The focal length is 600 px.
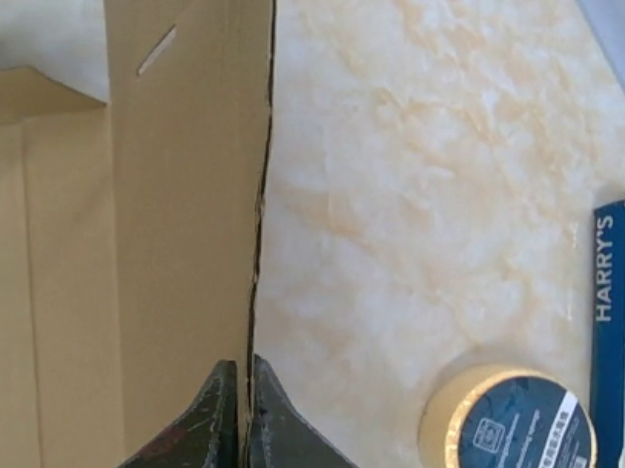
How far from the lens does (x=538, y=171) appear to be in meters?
0.453

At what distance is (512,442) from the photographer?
0.380 meters

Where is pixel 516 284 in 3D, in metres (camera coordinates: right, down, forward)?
(0.144, 0.037, 0.438)

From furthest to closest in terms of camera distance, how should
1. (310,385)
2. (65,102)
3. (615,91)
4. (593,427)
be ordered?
(615,91) → (593,427) → (310,385) → (65,102)

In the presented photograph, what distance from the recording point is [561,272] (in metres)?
0.449

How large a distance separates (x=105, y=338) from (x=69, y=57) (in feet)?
0.575

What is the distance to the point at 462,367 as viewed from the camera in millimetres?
419

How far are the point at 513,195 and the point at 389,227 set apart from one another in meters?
0.098

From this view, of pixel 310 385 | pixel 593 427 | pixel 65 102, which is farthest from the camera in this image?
pixel 593 427

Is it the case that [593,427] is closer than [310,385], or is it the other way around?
[310,385]

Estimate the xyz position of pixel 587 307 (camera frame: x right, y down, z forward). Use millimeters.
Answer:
(199, 55, 451)

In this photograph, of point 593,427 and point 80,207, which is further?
point 593,427

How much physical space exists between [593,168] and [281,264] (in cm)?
24.7

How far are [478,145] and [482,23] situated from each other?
88 millimetres

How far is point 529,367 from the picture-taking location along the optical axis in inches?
17.04

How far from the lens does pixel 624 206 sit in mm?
431

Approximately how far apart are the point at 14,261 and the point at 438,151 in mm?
286

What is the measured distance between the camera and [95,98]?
1.133 feet

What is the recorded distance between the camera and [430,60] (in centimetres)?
43.9

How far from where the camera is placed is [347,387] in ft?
1.294

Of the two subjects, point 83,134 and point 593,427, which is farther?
point 593,427

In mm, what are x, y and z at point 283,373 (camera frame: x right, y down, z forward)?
(-19, 91, 384)

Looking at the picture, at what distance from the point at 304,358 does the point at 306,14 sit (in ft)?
0.752
